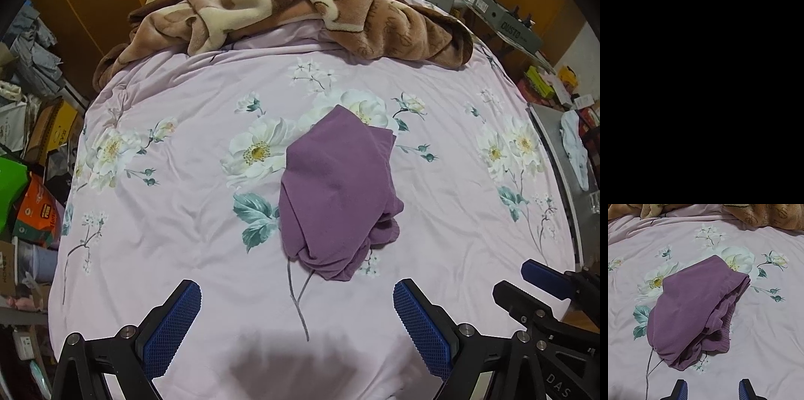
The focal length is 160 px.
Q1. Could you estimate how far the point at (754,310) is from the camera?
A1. about 16.1 inches

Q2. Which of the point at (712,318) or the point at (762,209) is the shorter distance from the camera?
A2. the point at (712,318)

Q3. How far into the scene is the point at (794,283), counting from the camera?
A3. about 17.1 inches

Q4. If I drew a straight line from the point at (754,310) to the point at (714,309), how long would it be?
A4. about 5.2 inches

